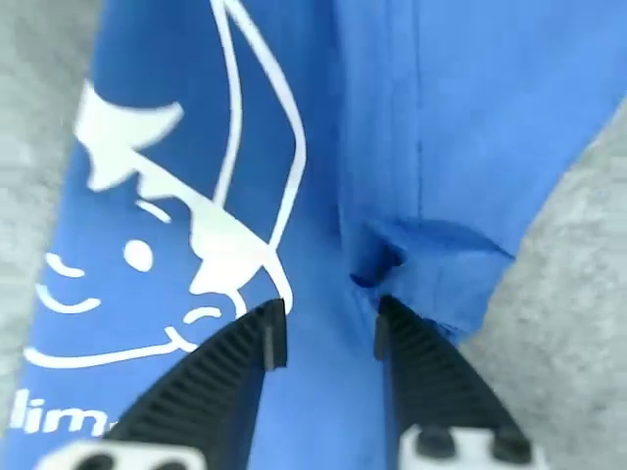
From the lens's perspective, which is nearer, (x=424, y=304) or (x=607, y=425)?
(x=424, y=304)

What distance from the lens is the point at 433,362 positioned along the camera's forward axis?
0.328ft

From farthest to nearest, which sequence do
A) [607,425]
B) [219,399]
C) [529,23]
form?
1. [607,425]
2. [529,23]
3. [219,399]

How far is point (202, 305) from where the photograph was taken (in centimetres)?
15.7

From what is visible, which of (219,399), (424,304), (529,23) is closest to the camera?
(219,399)

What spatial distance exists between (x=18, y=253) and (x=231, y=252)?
0.244ft

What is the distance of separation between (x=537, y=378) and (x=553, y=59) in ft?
0.38

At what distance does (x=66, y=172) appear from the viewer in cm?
14.1

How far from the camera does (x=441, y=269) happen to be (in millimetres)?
141

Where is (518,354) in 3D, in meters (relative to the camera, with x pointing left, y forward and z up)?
(-0.077, 0.165, -0.044)

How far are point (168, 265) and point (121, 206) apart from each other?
2.5 centimetres

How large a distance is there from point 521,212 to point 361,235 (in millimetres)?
52

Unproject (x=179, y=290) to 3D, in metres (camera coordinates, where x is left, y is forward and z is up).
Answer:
(0.046, 0.155, -0.019)

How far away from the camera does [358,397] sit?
0.559 feet

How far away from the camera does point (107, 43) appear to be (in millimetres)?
124

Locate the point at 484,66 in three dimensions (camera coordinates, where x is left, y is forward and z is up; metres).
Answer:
(-0.049, 0.126, 0.048)

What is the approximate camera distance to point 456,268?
0.465ft

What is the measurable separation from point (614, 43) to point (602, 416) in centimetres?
14.0

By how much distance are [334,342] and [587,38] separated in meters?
0.12

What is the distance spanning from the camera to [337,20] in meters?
0.12

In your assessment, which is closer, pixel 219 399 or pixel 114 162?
pixel 219 399

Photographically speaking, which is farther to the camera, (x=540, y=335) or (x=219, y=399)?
(x=540, y=335)

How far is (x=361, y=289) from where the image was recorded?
0.15 meters
